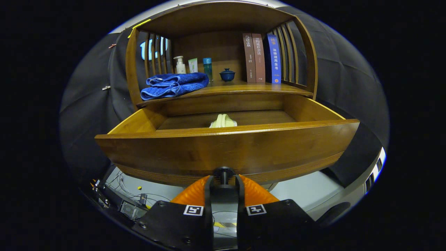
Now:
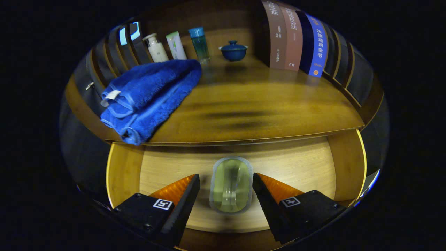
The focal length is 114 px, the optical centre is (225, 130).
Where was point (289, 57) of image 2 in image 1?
[258, 74]
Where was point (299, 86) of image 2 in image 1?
[261, 85]
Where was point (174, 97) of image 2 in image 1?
[195, 85]
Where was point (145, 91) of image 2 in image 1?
[185, 77]
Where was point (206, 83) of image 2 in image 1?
[211, 86]
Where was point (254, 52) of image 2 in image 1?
[241, 78]
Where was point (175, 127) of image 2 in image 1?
[196, 93]
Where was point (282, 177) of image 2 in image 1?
hidden
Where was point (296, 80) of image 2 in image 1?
[261, 84]
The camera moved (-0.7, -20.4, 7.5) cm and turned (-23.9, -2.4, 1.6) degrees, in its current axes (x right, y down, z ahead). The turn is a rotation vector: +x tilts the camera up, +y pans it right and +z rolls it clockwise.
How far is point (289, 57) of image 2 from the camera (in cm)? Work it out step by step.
In image 1: (258, 74)
Lens distortion: too large to triangulate
Estimated depth ≈ 16.5 cm
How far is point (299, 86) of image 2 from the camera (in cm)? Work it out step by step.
In image 1: (261, 85)
Lens distortion: too large to triangulate
Estimated depth ≈ 15.7 cm
